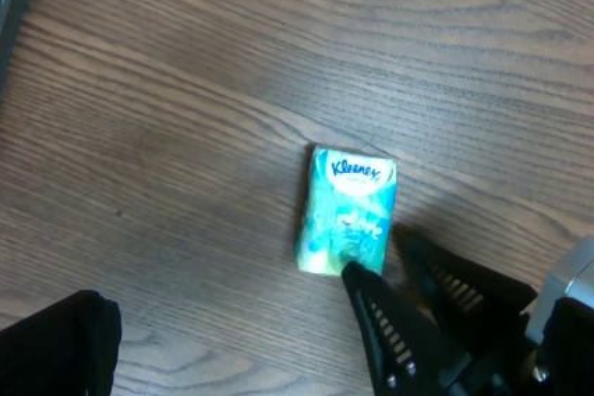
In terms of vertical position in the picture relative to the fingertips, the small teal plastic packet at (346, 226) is further up.
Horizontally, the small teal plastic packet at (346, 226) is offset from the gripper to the right.
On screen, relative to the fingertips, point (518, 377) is lower.
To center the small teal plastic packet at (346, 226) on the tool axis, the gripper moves 0.4 inches to the right and 3.3 inches down.
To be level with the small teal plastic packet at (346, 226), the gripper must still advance 6.0 inches.
